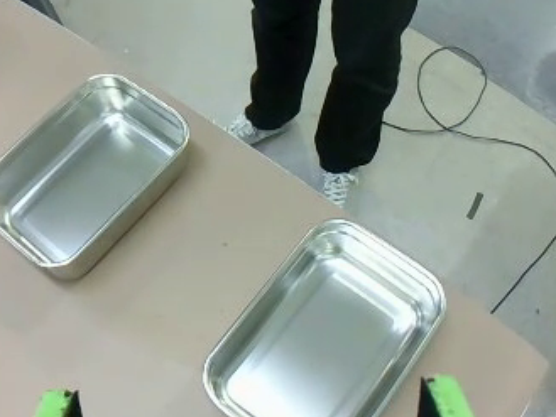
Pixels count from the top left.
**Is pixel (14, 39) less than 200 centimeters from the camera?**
Yes

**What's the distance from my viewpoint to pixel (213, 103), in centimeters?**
~173.7 centimeters

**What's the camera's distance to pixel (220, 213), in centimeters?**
~55.8 centimeters

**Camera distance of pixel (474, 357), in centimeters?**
~50.9 centimeters

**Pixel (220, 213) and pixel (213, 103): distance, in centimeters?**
~122.4 centimeters

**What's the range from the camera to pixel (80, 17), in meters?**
~1.897 meters

